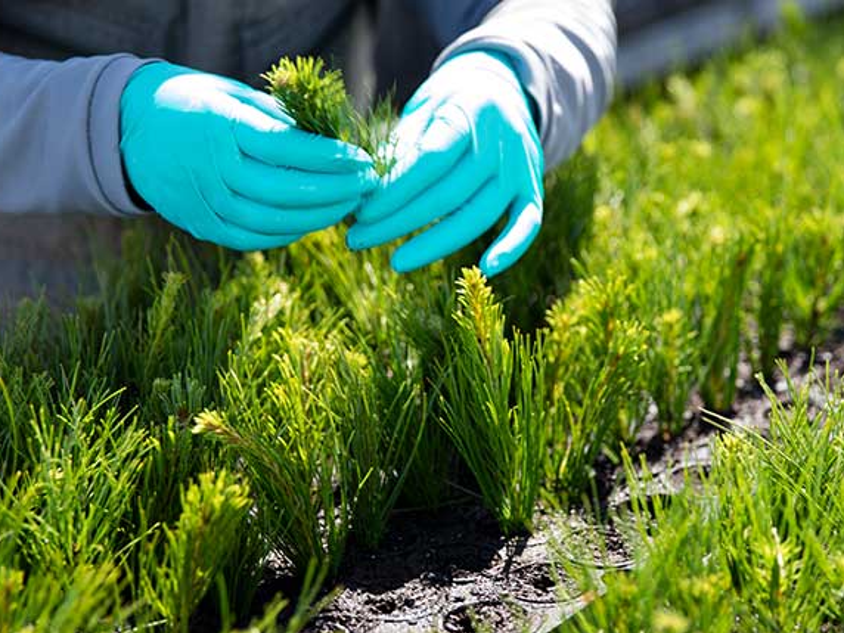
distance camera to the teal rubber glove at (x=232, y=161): 107.5 centimetres.
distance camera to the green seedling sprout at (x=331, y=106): 106.9 centimetres.
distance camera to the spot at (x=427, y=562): 104.6 centimetres.
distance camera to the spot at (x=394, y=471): 106.0 centimetres.
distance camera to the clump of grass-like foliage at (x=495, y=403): 103.8 centimetres.
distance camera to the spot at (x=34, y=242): 126.7 centimetres.
